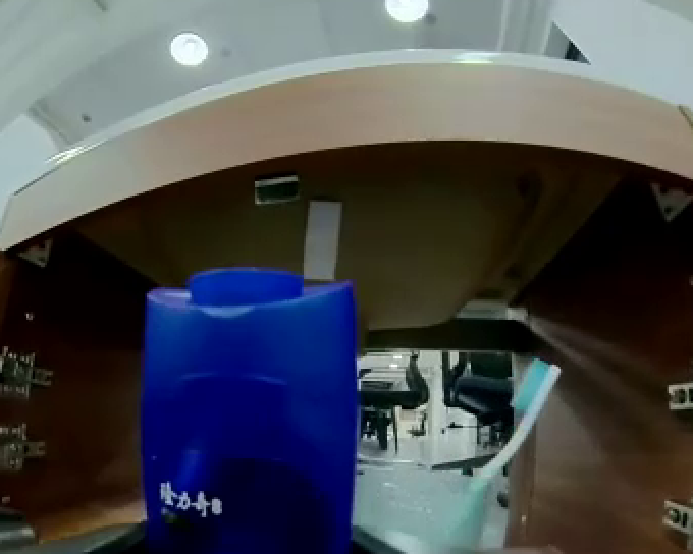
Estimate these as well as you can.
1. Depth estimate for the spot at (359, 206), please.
Roughly 9.4 inches
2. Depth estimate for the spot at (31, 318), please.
Roughly 8.1 inches
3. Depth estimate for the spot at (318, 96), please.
Roughly 7.0 inches
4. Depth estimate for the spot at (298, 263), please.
Roughly 11.1 inches
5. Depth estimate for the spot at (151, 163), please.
Roughly 6.8 inches
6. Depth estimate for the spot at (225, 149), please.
Roughly 6.6 inches
